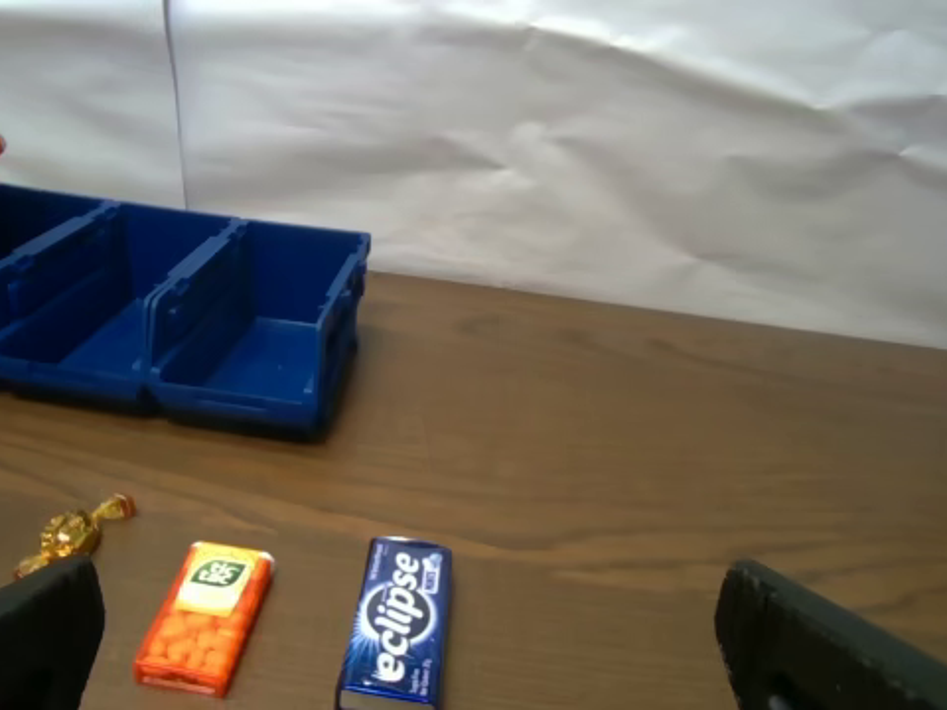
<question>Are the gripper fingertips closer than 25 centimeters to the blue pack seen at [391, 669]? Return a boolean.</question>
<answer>True</answer>
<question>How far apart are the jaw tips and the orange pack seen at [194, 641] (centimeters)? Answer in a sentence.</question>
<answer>From the end effector fingertips to the orange pack seen at [194, 641] it is 19.7 centimeters.</answer>
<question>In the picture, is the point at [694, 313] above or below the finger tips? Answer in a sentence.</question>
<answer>In the picture, the point at [694, 313] is above the finger tips.</answer>
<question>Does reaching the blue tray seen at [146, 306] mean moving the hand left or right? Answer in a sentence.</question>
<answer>The side of the gripper that the blue tray seen at [146, 306] is on is the left.</answer>
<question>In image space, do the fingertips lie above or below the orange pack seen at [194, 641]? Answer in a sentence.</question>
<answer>In the photo, the fingertips are above the orange pack seen at [194, 641].</answer>
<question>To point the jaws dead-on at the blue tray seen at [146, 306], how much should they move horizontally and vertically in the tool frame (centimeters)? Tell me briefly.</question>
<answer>You'd move 15.5 centimeters to the left and 7.0 centimeters down.</answer>
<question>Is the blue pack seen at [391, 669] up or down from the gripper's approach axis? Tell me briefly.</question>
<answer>You'd move down.</answer>
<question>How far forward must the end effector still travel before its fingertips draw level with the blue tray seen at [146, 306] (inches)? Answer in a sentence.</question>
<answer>Moving straight along its axis, the tool tip reaches the level of the blue tray seen at [146, 306] after 10.0 inches.</answer>
